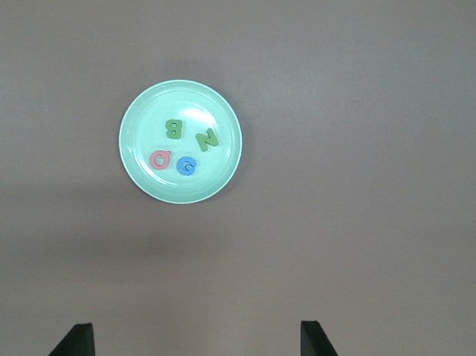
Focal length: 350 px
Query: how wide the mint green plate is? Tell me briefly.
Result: Around 19.6 cm across.
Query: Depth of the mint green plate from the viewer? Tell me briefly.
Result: Depth: 58.5 cm.
